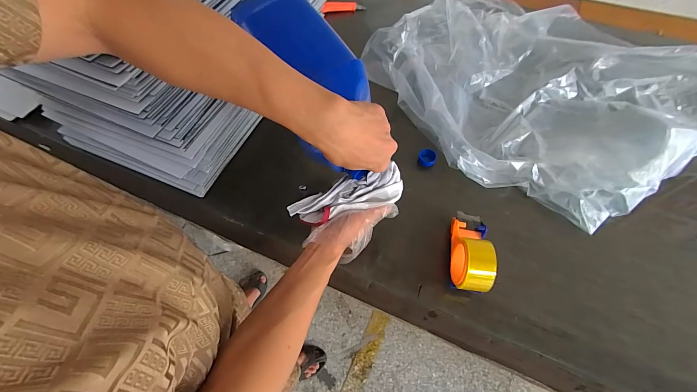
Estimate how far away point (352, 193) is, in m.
0.465
